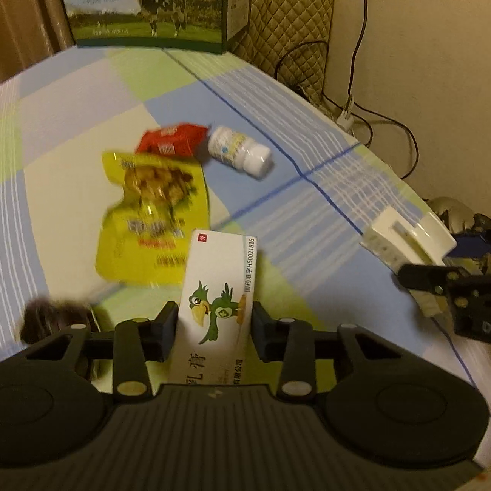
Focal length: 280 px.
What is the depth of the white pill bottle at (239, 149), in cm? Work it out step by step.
Physical size ≈ 2.7 cm
Endpoints: (231, 166), (246, 135)
Size in the image = √((246 - 231)² + (166 - 135)²) = 34 px
Depth = focal length × physical size / size in the image = 280 × 2.7 / 34 = 22.2 cm
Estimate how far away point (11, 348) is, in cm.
15.5
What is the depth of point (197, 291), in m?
0.137
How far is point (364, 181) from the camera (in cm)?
22.4
